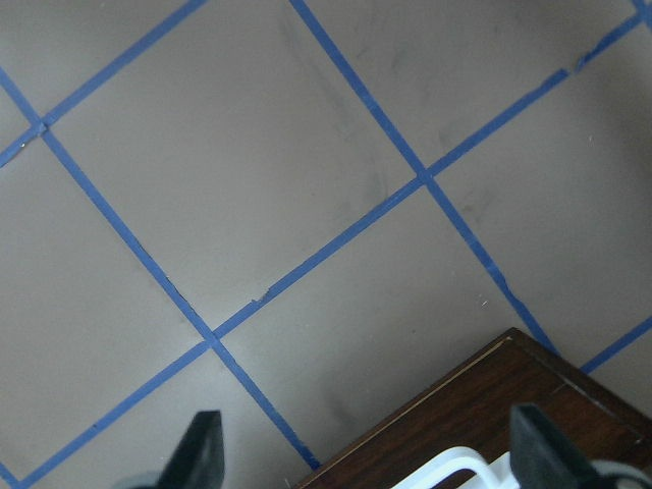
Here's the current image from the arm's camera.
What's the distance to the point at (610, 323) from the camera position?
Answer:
0.441 metres
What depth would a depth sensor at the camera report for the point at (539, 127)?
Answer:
0.419 metres
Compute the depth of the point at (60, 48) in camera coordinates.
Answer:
0.402 metres
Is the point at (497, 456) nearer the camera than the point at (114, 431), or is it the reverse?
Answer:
the point at (497, 456)
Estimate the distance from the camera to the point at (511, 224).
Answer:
0.428 metres
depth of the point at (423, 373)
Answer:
0.442 metres
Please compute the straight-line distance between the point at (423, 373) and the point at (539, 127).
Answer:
0.247 metres
